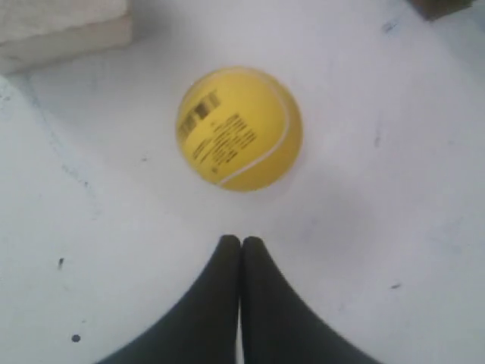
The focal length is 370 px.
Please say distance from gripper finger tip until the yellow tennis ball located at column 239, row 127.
5.8 centimetres
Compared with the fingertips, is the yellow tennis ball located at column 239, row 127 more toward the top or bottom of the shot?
top
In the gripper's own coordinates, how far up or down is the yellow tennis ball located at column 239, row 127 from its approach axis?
up by 3.3 centimetres
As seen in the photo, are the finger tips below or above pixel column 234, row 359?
above
